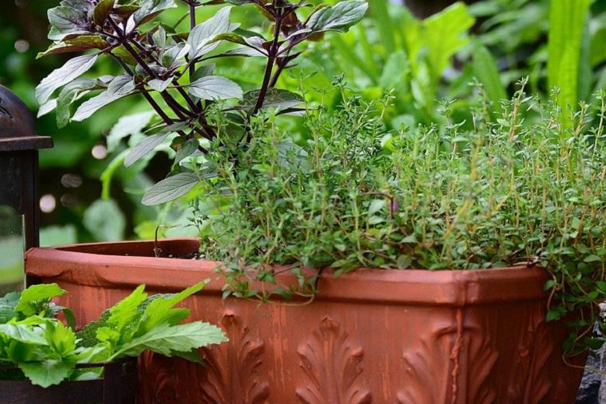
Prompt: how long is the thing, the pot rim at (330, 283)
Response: approximately 32.9 centimeters

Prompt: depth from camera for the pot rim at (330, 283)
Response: approximately 100.7 centimeters

